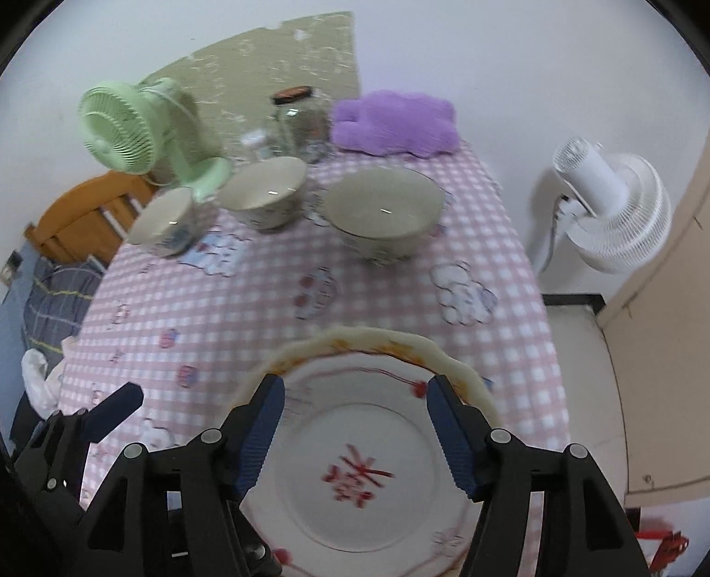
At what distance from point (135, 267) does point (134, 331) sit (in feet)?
0.479

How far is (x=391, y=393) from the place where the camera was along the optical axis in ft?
0.612

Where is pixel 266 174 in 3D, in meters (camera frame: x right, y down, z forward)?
(-0.129, -0.169, 0.378)

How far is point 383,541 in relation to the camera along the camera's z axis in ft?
0.452

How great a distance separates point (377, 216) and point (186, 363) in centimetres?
28.0

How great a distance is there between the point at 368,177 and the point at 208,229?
10.58 inches

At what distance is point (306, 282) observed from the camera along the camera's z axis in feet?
1.048

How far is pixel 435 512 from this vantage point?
5.66 inches

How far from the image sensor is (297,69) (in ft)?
1.357

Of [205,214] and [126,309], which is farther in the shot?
[205,214]

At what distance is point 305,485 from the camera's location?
0.552 feet

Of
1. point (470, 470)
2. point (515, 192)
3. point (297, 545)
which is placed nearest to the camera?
point (470, 470)

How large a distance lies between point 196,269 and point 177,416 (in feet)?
0.676

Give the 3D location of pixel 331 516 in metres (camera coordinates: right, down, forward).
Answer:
(-0.017, 0.160, 0.153)

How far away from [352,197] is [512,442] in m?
0.297

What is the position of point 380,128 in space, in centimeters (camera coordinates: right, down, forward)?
(4.4, -27.5, 43.0)

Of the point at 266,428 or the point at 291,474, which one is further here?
the point at 291,474

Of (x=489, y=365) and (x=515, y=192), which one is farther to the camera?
(x=515, y=192)

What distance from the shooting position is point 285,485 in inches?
6.67

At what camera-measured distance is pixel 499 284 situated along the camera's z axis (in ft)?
0.946

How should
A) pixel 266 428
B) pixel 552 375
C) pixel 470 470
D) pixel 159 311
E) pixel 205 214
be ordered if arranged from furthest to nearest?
1. pixel 205 214
2. pixel 159 311
3. pixel 552 375
4. pixel 266 428
5. pixel 470 470

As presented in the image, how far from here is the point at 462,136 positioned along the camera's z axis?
515 mm

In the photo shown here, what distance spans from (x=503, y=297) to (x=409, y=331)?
0.371 feet
